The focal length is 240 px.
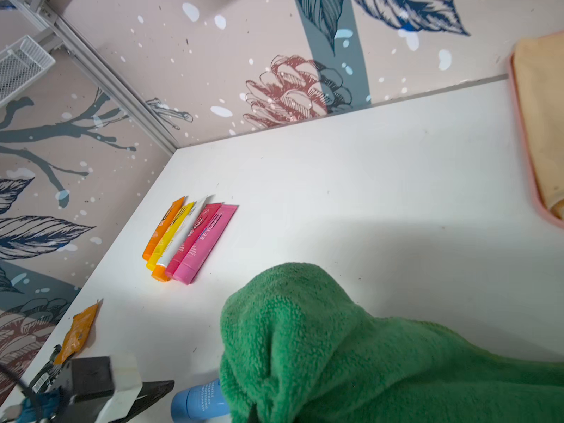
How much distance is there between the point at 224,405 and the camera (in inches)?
9.42

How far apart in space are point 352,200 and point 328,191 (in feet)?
0.139

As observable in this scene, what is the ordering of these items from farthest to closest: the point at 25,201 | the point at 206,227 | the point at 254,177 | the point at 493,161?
the point at 25,201
the point at 254,177
the point at 206,227
the point at 493,161

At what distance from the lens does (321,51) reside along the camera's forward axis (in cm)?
42.2

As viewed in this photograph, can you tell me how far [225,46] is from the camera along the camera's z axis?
0.475 metres

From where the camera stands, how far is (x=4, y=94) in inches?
18.11

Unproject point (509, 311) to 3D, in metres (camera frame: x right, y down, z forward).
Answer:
(0.181, 0.074, 0.196)

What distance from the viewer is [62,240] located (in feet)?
1.879

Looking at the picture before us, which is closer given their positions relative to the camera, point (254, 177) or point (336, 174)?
point (336, 174)

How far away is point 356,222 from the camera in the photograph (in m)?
0.303

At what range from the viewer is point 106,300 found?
473 mm

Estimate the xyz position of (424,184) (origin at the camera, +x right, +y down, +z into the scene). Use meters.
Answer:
(0.169, -0.030, 0.287)

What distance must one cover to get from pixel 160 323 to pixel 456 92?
54.7 centimetres

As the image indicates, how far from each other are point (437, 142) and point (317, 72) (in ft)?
0.831

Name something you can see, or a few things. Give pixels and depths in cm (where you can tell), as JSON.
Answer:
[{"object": "green cloth", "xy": [336, 348]}, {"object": "tube", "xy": [197, 402], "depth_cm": 24.7}]

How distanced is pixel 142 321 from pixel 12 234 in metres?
0.399

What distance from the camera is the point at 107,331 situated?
42.0cm

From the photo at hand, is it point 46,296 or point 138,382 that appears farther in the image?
point 46,296
